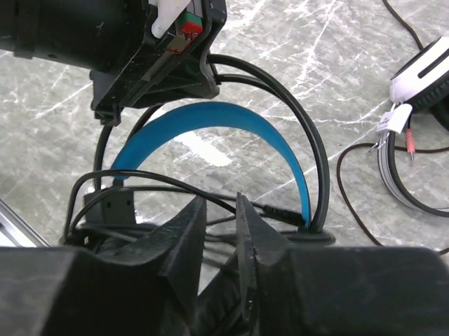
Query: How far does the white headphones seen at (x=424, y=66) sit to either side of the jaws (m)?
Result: right 0.223
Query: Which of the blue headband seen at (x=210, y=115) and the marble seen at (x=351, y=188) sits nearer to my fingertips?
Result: blue headband
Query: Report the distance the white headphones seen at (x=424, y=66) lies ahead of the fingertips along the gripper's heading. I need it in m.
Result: 0.203
